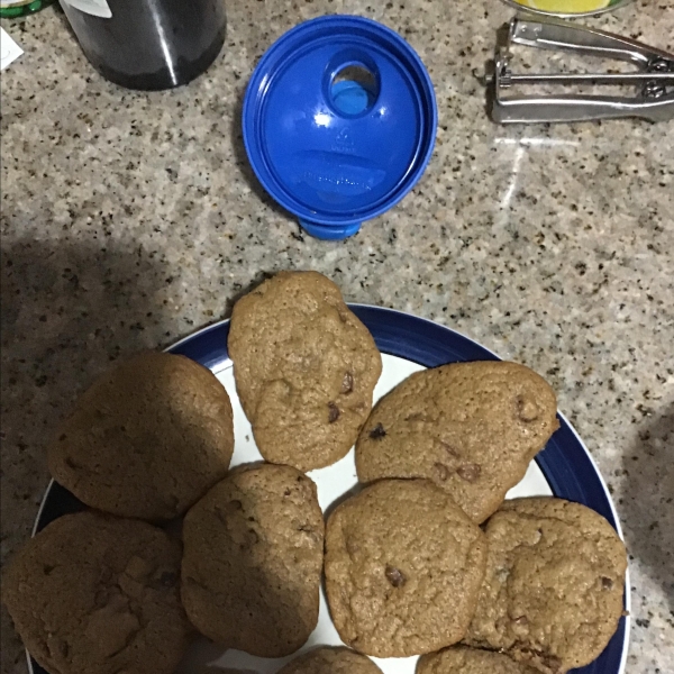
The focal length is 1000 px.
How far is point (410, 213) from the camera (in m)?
0.478
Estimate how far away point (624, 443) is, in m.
0.453
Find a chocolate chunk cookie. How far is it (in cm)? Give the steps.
Pixel: (460, 430)
Opposite edges: (356, 451), (554, 412)
Apparent span = √((554 - 356)² + (451 - 412)²) = 202 px
Real span ≈ 8.5 cm
Distance from the camera = focal length · real span / apparent span = 1000 · 8.5 / 202 = 42.1 cm
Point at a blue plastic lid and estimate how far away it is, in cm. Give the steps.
Pixel: (339, 123)
Opposite edges: (328, 237), (351, 17)
Apparent span = √((351 - 328)² + (237 - 17)²) = 221 px
Real span ≈ 9.9 cm
Distance from the camera = focal length · real span / apparent span = 1000 · 9.9 / 221 = 44.8 cm
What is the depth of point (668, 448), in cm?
45.1
